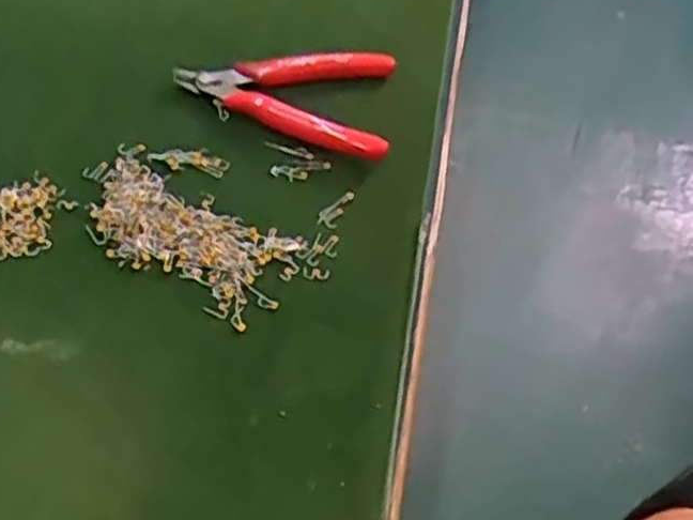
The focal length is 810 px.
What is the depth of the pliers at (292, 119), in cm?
45.6
